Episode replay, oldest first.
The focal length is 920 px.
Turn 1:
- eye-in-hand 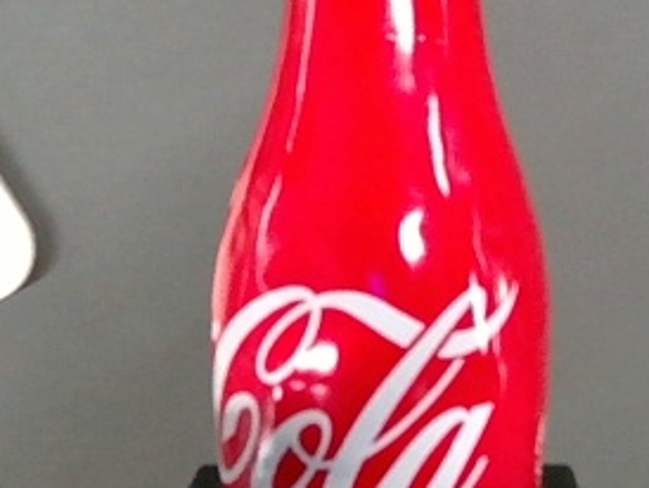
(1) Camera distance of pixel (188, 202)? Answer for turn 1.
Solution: 0.51 m
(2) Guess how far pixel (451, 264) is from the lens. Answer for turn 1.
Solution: 0.12 m
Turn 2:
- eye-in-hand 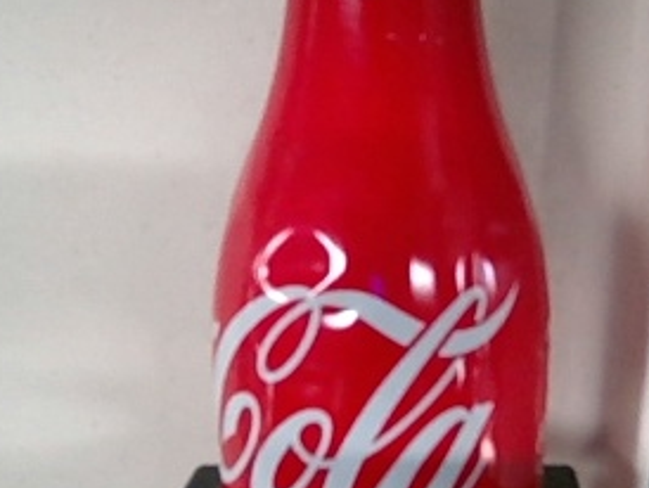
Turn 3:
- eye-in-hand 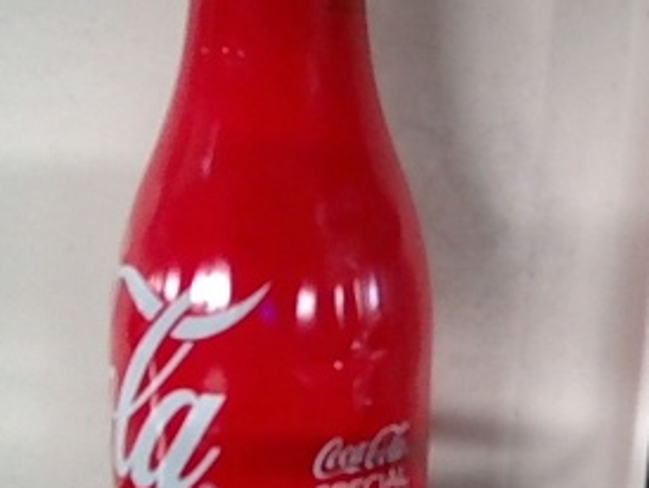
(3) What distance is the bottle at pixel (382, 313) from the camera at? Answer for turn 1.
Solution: 0.11 m
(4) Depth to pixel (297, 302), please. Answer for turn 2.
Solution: 0.12 m
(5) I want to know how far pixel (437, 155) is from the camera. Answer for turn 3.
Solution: 0.17 m
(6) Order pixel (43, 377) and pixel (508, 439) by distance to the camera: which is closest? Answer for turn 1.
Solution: pixel (508, 439)
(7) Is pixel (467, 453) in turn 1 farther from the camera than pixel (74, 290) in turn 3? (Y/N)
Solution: N
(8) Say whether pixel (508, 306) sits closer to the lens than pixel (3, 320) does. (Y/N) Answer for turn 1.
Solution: Y
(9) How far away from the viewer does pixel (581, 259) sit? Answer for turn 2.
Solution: 0.17 m
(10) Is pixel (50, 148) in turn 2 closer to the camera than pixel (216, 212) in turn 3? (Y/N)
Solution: N
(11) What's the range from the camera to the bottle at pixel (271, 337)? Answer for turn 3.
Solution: 0.13 m
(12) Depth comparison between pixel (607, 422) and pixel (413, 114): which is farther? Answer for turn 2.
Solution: pixel (607, 422)
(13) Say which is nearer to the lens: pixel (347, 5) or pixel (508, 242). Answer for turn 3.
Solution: pixel (347, 5)
